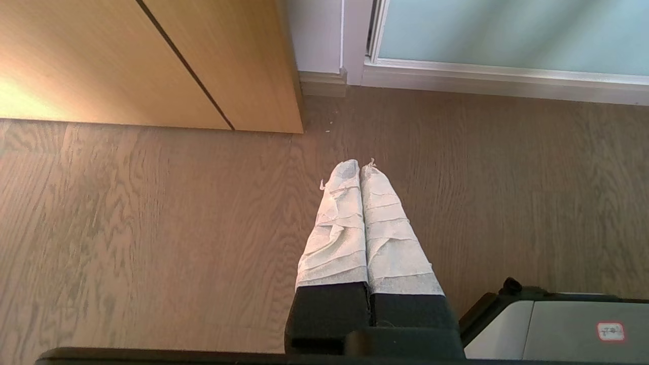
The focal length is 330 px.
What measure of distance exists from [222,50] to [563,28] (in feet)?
1.893

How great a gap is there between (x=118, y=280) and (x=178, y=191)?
0.218m

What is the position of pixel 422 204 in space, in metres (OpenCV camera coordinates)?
(0.211, 0.037, 0.712)

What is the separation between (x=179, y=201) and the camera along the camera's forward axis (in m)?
0.718

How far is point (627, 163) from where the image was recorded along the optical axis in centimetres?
73.0

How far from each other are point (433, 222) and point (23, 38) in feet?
2.448

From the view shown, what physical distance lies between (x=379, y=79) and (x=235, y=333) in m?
0.624

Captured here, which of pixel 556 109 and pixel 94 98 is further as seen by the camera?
pixel 556 109

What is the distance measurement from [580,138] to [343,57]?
0.568 meters

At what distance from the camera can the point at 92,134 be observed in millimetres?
752

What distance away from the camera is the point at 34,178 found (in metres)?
0.732

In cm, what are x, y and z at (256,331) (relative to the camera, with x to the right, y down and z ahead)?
(-13.7, 28.8, 66.1)

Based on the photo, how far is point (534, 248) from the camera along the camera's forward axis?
690 mm

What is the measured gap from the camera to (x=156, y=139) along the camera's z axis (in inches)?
29.51

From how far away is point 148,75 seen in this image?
1.725ft

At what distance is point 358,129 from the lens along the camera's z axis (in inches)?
29.60

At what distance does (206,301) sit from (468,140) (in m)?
0.663

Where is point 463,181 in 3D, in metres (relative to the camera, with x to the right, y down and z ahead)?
(0.303, -0.012, 0.723)

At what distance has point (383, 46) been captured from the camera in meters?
0.671
